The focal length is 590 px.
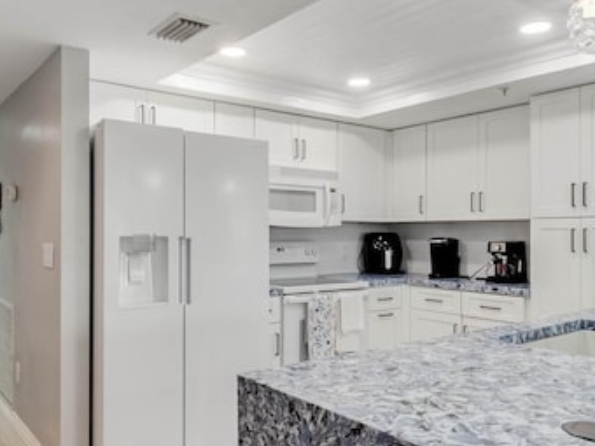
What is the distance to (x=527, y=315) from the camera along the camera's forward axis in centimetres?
385

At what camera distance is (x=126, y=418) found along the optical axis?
2.74 metres

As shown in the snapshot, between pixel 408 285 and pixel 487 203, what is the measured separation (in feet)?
2.78

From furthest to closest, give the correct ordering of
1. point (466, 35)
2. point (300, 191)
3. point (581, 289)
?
point (300, 191), point (581, 289), point (466, 35)

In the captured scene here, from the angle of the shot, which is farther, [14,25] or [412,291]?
[412,291]

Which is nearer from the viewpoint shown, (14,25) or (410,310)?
(14,25)

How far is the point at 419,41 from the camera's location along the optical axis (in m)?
3.13

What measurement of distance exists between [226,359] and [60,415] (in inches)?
33.2

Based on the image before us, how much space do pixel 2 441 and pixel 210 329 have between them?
61.5 inches

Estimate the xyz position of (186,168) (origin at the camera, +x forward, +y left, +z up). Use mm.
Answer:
(2951, 562, 275)

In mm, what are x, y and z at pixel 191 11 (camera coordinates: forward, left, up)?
(2288, 416, 830)

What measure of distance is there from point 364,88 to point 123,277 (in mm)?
2240

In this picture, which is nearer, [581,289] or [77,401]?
[77,401]

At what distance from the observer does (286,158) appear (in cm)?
430

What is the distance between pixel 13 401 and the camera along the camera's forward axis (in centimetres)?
351

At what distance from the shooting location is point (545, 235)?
3.81 meters

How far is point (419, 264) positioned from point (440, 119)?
4.25 ft

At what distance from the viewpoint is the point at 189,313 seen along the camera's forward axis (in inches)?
117

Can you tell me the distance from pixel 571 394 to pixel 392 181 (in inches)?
156

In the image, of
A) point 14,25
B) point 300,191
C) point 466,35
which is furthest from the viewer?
point 300,191

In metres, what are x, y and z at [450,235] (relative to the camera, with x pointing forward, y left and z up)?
(4.92, -1.27, -0.10)

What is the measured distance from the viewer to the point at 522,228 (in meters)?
4.43

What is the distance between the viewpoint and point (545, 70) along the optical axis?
3.31 m
